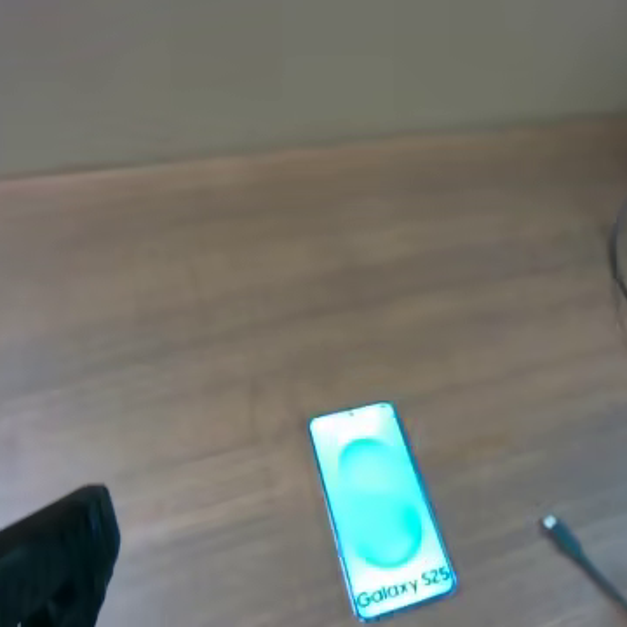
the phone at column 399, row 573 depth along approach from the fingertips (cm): 19.2
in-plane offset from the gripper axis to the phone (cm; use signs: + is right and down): (0.3, 25.1)
